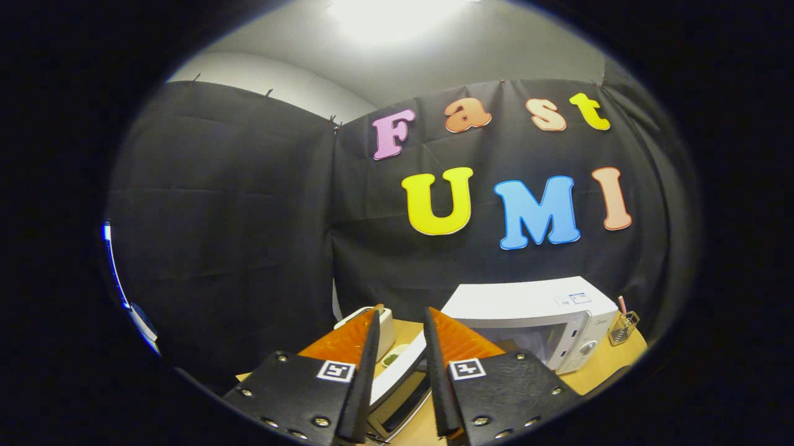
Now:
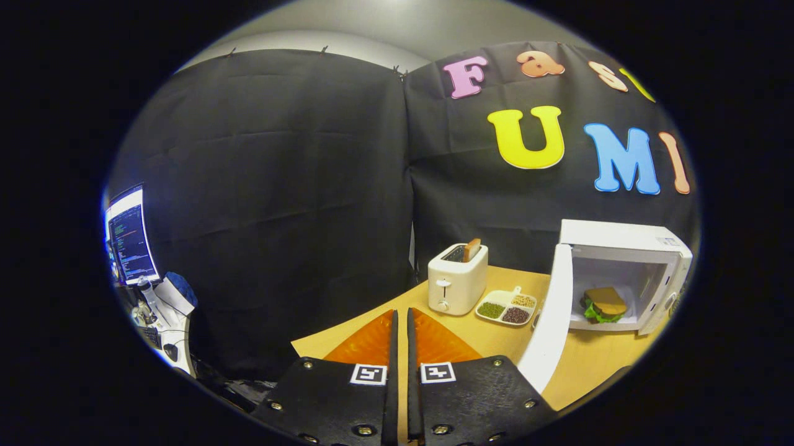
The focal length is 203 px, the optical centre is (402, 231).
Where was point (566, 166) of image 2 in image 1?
[474, 228]
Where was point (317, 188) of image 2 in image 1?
[242, 249]
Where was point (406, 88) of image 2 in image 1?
[336, 144]
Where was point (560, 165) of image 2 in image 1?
[467, 228]
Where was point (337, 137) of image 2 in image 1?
[263, 200]
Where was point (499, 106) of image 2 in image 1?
[414, 169]
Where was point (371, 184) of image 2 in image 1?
[291, 246]
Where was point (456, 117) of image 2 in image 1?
[375, 180]
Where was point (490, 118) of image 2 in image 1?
[404, 183]
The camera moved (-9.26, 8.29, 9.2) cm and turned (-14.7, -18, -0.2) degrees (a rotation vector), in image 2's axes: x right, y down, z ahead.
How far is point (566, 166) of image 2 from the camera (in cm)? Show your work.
Match in image 1: (474, 228)
Lens distortion: too large to triangulate
Depth by eye ≈ 52.4 cm
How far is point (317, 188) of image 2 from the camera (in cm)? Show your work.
Match in image 1: (242, 249)
Lens distortion: too large to triangulate
Depth by eye ≈ 68.8 cm
